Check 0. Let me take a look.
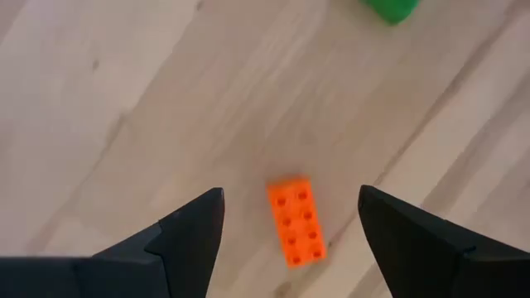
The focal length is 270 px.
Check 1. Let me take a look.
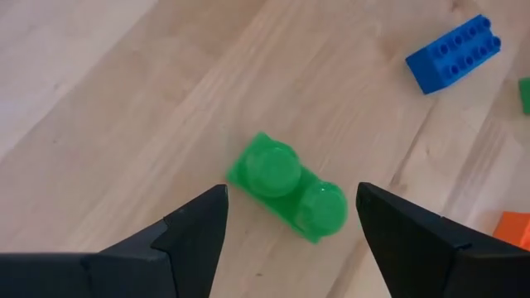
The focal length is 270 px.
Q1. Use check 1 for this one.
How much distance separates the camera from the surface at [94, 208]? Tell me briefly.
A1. About 135 mm from the camera.

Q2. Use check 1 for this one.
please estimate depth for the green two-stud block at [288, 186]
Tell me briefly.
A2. Depth: 127 mm.

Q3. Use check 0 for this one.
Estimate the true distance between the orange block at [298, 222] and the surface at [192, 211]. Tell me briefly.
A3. Just about 131 mm.

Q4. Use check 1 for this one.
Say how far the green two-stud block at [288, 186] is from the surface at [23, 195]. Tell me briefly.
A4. The distance is about 128 mm.

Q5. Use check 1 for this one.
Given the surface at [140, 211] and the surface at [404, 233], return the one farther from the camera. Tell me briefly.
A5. That's the surface at [140, 211].

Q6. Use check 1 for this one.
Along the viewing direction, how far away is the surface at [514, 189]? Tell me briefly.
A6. Around 214 mm.

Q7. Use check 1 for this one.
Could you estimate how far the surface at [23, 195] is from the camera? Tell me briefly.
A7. 128 mm or so.

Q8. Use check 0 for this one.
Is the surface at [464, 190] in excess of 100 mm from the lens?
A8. Yes

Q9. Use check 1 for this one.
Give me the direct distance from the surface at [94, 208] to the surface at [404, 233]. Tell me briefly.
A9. It comes to 140 mm.

